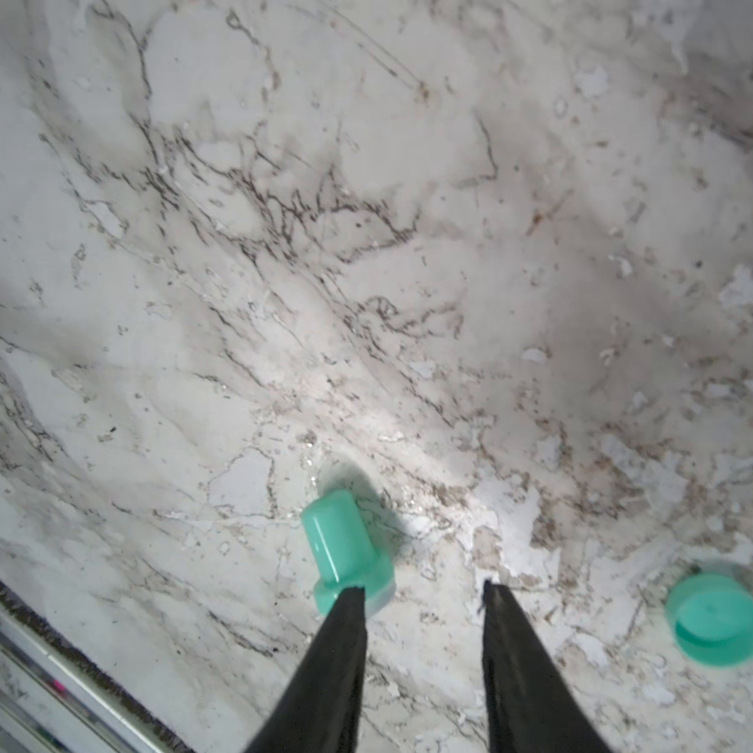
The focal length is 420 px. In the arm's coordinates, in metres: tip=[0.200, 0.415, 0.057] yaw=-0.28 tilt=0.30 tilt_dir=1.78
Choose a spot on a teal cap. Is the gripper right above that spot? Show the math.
Teal cap: at (716, 619)
Spot straight below the gripper: (436, 505)
Error right in the image ≈ 0.088 m
Error up in the image ≈ -0.027 m
Image right, in the arm's axes = (cos(yaw), sin(yaw)) = (cos(-0.28), sin(-0.28)) = (0.961, -0.276)
Image up, in the arm's axes = (-sin(yaw), cos(yaw)) = (0.276, 0.961)
Move = error right × image right + error up × image up = 0.088 × (0.961, -0.276) + (-0.027) × (0.276, 0.961) = (0.077, -0.050) m
New position = tip + move = (0.200, 0.415) + (0.077, -0.050) = (0.277, 0.365) m
Length of the move = √(0.077² + (-0.050)²) = 0.092 m
Lined up (within 0.02 m)? 0.092 ≥ 0.02, so no
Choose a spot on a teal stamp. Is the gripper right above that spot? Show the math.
Teal stamp: at (344, 555)
Spot straight below the gripper: (436, 505)
Error right in the image ≈ -0.027 m
Error up in the image ≈ -0.009 m
Image right, in the arm's axes = (cos(yaw), sin(yaw)) = (cos(-0.28), sin(-0.28)) = (0.961, -0.276)
Image up, in the arm's axes = (-sin(yaw), cos(yaw)) = (0.276, 0.961)
Move = error right × image right + error up × image up = -0.027 × (0.961, -0.276) + (-0.009) × (0.276, 0.961) = (-0.028, -0.001) m
New position = tip + move = (0.200, 0.415) + (-0.028, -0.001) = (0.172, 0.414) m
Length of the move = √((-0.028)² + (-0.001)²) = 0.028 m
Lined up (within 0.02 m)? 0.028 ≥ 0.02, so no
